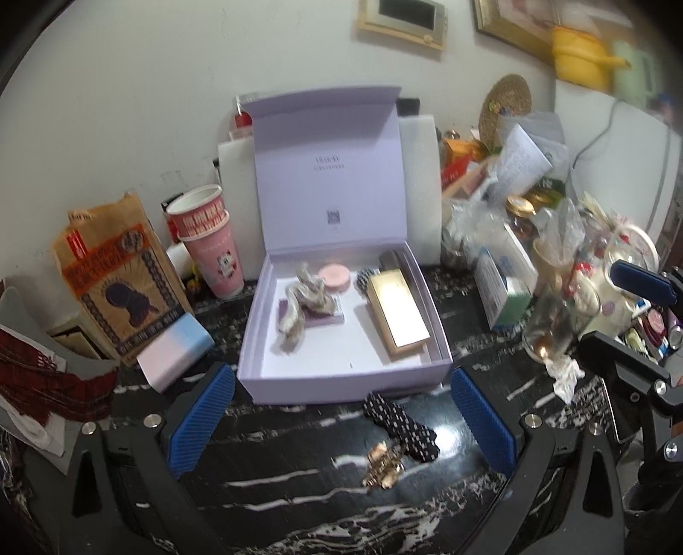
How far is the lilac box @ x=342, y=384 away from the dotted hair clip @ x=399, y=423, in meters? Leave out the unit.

0.07

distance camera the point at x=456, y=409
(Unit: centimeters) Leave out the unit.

25

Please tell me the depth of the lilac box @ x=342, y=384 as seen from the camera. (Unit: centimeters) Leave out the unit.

25

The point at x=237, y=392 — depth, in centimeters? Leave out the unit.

29

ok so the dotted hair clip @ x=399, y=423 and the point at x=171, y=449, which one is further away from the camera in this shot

dotted hair clip @ x=399, y=423

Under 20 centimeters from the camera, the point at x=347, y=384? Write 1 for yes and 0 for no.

0

